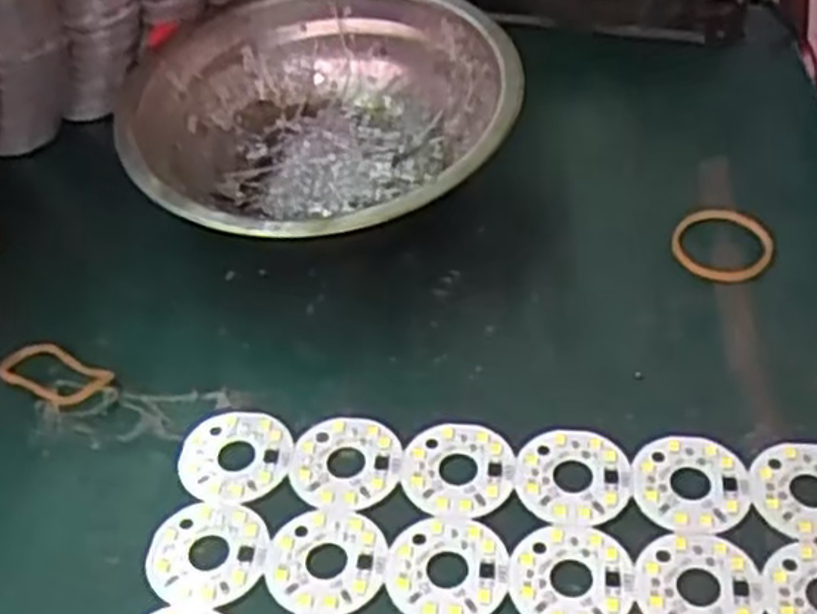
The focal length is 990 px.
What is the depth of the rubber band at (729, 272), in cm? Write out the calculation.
Edges: (670, 246), (775, 246)
Physical span ≈ 3.4 cm
Span in the image = 775 - 670 = 105 px
Depth = focal length * physical span / span in the image = 990 * 3.4 / 105 = 32.1 cm
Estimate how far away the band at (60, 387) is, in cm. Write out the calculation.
Edges: (15, 350), (107, 394)
Physical span ≈ 3.0 cm
Span in the image = sqrt((107 - 15)^2 + (394 - 350)^2) = 102 px
Depth = focal length * physical span / span in the image = 990 * 3.0 / 102 = 29.1 cm
